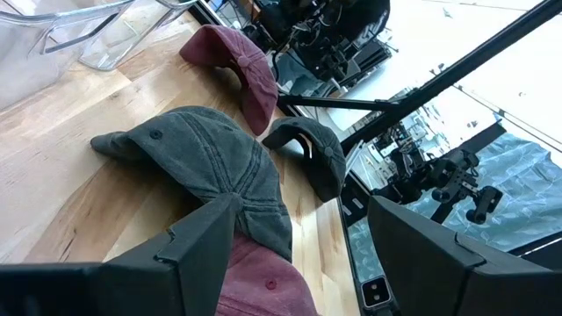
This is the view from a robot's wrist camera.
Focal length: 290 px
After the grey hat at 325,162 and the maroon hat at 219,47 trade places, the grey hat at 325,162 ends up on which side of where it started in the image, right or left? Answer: left
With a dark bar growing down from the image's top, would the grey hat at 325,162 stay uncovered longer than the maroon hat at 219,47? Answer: yes
